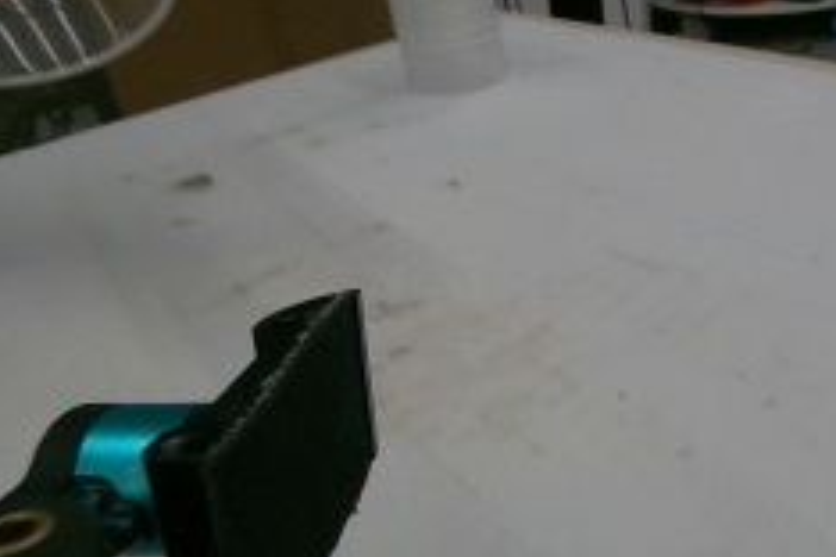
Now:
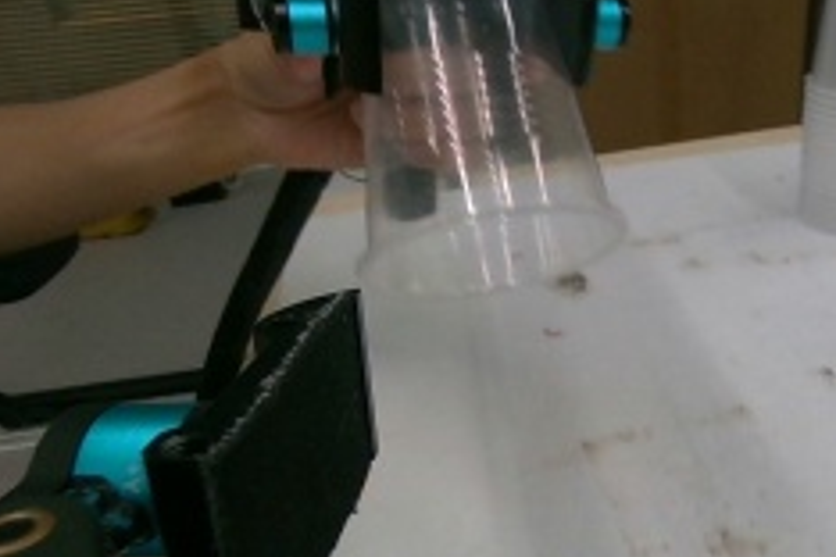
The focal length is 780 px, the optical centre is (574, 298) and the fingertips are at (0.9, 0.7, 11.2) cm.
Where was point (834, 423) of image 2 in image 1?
[468, 213]
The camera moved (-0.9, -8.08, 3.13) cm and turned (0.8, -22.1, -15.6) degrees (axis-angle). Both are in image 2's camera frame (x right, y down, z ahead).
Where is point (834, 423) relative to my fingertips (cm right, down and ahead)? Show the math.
Match in image 1: (468, 213)
Lens distortion: small
With the camera's turn undone = (468, 213) rotated by (-0.8, 22.1, 15.6) degrees = (796, 238)
Disparity in y = 238 - 423 = -185 px
Pixels from centre = 238 - 298 = -60 px
Depth = (focal length × move down - pixels from centre × move ahead) / disparity = (780 × (-8.08) - (-60) × 3.13) / (-185) = (-6302.4 - (-187.8)) / (-185) = -6114.6 / (-185) = 33.1 cm
Right of the camera = (x - centre x) × depth / focal length = (834 - 574) × 33.1 / 780 = 11.0 cm
Down from the camera = (y - centre y) × depth / focal length = (423 - 298) × 33.1 / 780 = 5.3 cm
From the fingertips = (right, down, depth) - fingertips = (11.0, 5.3, 33.1) - (0.9, 0.7, 11.2) = (10.1, 4.6, 21.9) cm
Between the fingers? no
